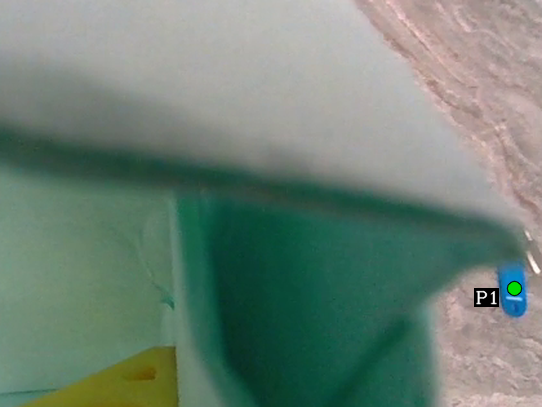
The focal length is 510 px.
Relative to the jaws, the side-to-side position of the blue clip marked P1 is 205 millimeters right.
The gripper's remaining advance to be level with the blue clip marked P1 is 194 millimeters.
